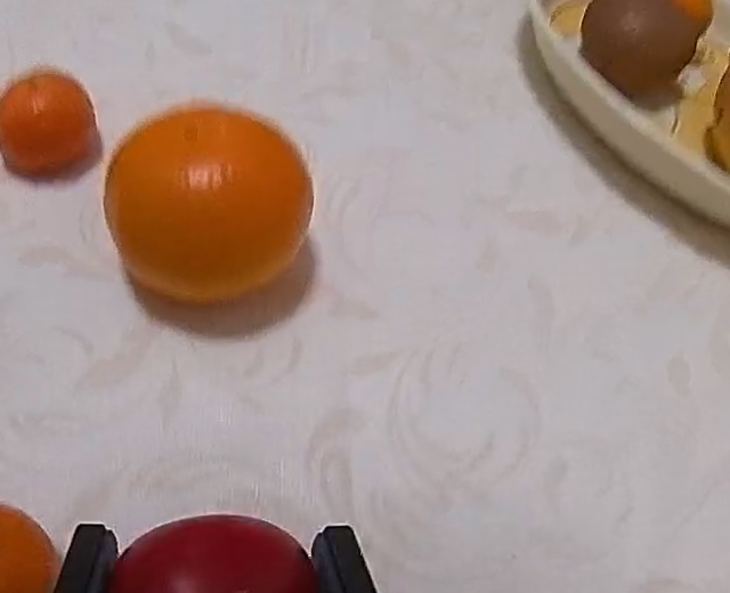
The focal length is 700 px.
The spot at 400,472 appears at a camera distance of 185 millimetres.
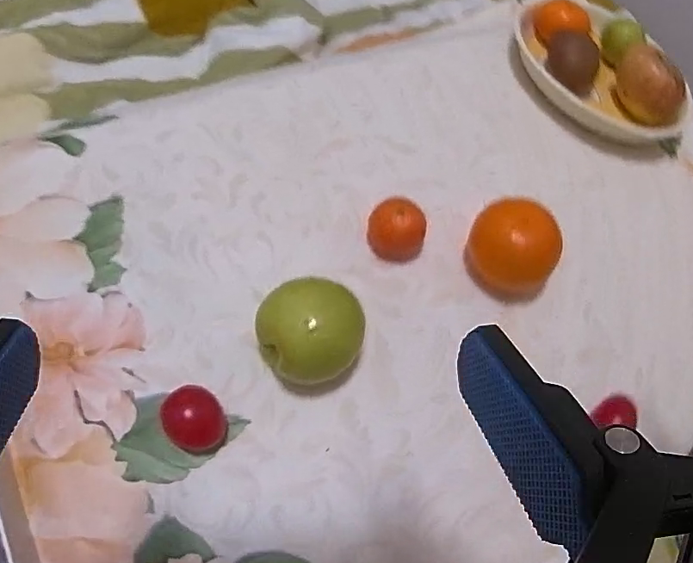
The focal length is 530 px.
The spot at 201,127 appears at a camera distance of 359 millimetres.
